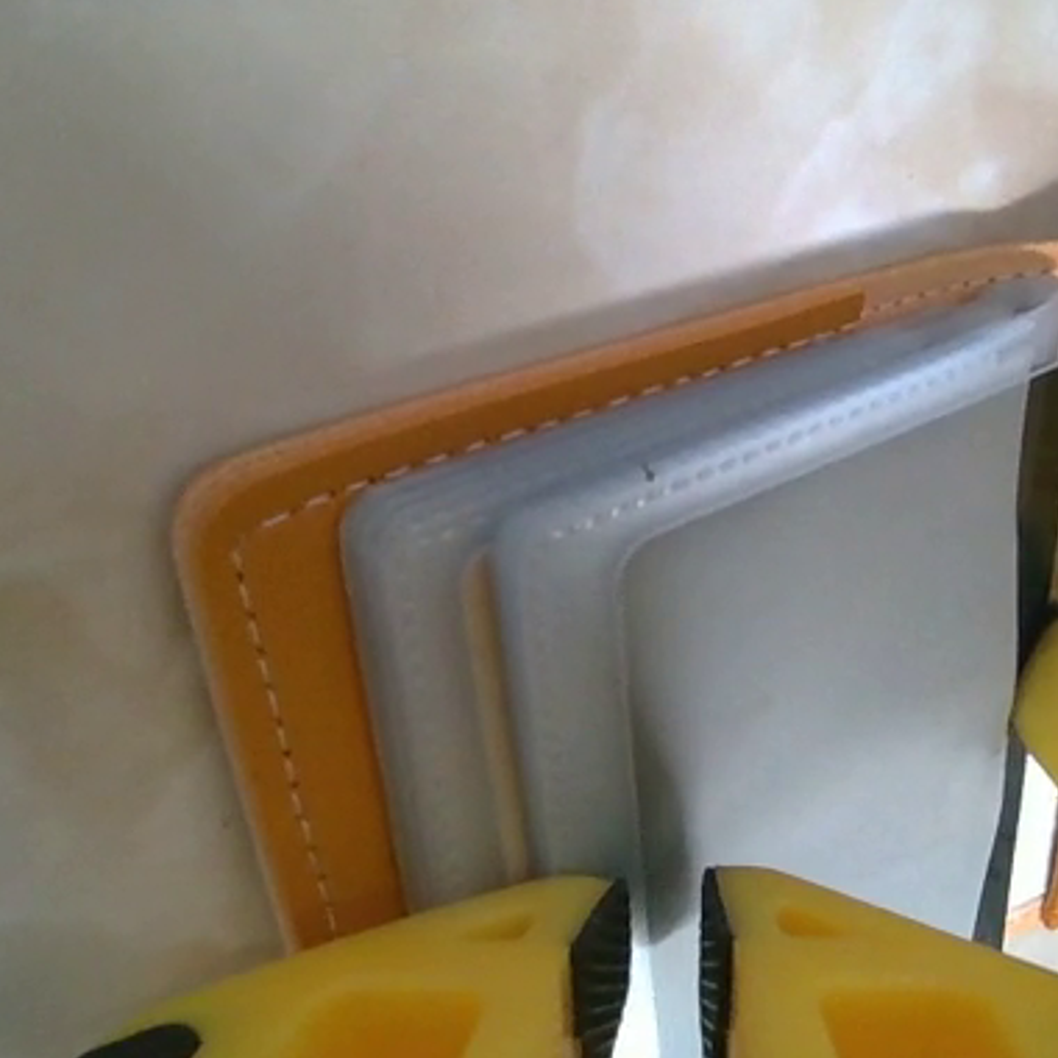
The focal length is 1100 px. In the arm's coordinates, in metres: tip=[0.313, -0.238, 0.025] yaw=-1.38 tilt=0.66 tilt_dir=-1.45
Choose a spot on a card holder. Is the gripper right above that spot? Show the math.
Card holder: at (268, 647)
Where the gripper would land: (636, 903)
Offset right in the picture ≈ -0.023 m
Offset up in the picture ≈ 0.032 m
Picture right, in the arm's axes = (cos(yaw), sin(yaw)) = (cos(-1.38), sin(-1.38)) = (0.190, -0.982)
Picture up, in the arm's axes = (-sin(yaw), cos(yaw)) = (0.982, 0.190)
Move = offset right × picture right + offset up × picture up = -0.023 × (0.190, -0.982) + 0.032 × (0.982, 0.190) = (0.027, 0.029) m
New position = tip + move = (0.313, -0.238) + (0.027, 0.029) = (0.340, -0.209) m
Length of the move = √(0.027² + 0.029²) = 0.040 m
Lined up (within 0.02 m)? 0.040 ≥ 0.02, so no
